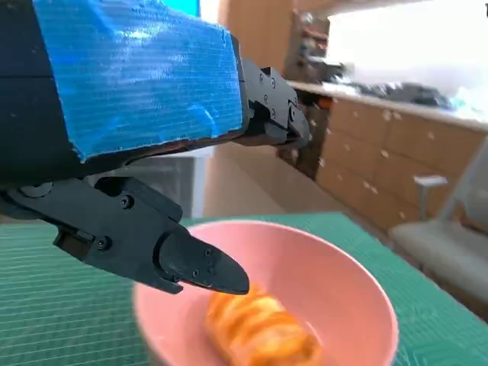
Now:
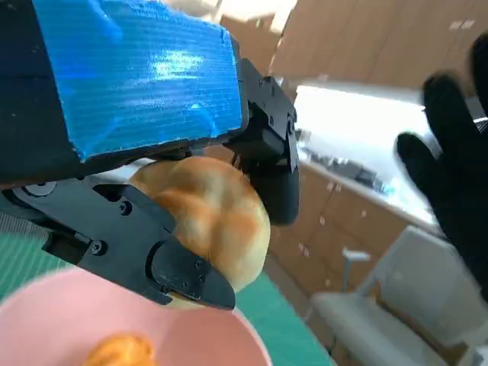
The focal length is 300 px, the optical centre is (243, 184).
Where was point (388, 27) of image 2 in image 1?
out of view
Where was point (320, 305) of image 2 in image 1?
[401, 238]
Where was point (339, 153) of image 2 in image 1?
[390, 78]
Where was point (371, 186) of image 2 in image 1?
[435, 105]
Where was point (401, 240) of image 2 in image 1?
[481, 155]
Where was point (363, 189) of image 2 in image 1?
[426, 110]
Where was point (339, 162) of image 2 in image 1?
[393, 87]
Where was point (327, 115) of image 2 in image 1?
[369, 39]
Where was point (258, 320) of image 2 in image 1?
hidden
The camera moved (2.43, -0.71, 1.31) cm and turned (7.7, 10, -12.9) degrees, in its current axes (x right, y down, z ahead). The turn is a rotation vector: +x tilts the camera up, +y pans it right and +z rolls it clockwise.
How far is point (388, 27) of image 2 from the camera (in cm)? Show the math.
Same point in image 1: out of view, so can't triangulate
Estimated depth ≈ 214.9 cm
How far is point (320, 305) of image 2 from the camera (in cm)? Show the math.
Same point in image 1: (401, 238)
Lens distortion: small
With the camera's turn undone = (401, 238) rotated by (-7.7, -10, 12.9) degrees = (325, 303)
Shift in x = 325 - 320 = 5 px, too small to triangulate
Estimated depth ≈ 125.9 cm
